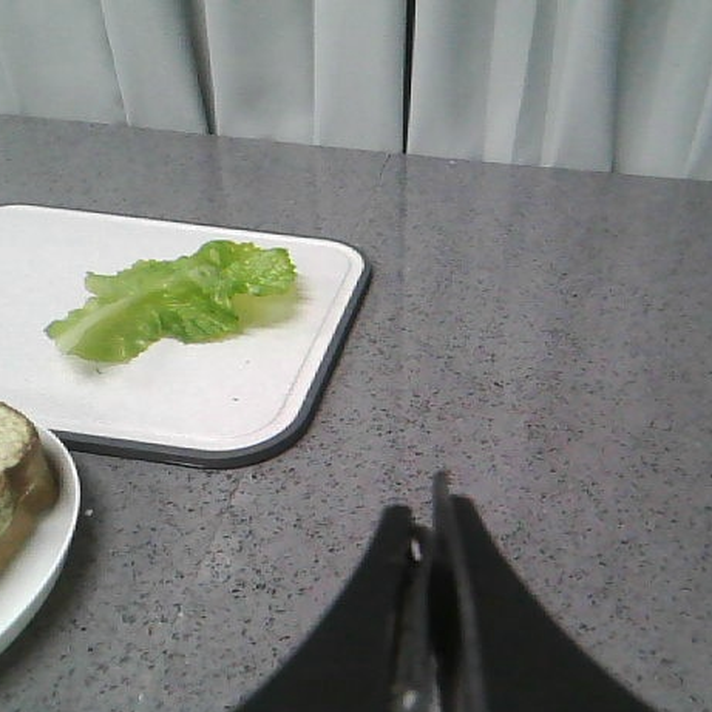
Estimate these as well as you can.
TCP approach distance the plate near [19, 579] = 16.3 centimetres
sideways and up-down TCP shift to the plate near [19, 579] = Left 16.7 centimetres / down 12.7 centimetres
